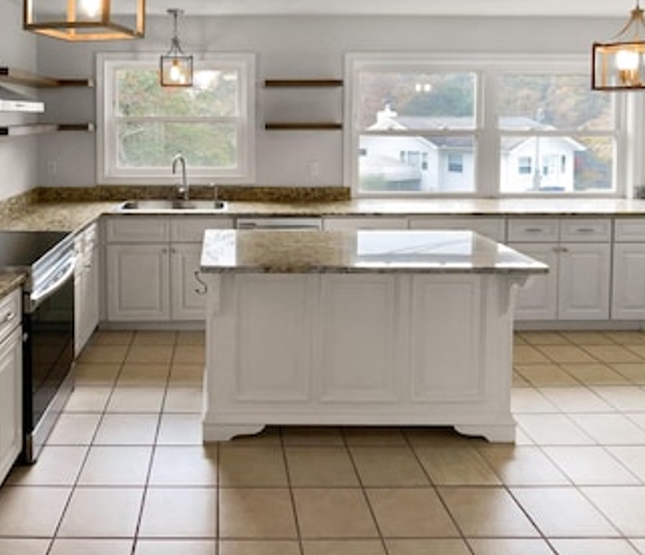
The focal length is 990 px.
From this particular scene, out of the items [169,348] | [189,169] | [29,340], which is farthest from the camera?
[189,169]

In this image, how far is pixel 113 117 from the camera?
7291 millimetres

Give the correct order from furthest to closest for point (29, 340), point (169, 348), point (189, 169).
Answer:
1. point (189, 169)
2. point (169, 348)
3. point (29, 340)

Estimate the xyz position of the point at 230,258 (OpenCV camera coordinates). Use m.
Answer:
(-0.41, -0.08, 4.36)

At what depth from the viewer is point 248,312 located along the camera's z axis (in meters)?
4.36

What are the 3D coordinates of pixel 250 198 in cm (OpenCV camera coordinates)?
(-54, -59, 736)

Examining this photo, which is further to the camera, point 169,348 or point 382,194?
point 382,194

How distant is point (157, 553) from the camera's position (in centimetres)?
317

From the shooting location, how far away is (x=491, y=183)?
7.65 m

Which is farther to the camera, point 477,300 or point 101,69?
point 101,69

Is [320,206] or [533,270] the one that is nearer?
[533,270]

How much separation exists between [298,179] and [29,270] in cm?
372

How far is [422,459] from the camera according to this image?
4.18 metres

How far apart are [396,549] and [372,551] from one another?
0.08 metres

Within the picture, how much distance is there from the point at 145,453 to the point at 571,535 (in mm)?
1769

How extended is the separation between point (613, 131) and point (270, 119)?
8.64 ft

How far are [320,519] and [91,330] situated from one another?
10.2ft

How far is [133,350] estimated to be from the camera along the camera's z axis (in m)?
6.09

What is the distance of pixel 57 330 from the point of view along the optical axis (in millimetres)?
4401

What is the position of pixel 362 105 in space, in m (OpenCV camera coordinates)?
(0.29, -1.28, 7.50)

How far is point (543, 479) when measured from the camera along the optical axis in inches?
157

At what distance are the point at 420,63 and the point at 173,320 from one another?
8.78 feet

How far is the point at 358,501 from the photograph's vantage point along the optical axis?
145 inches
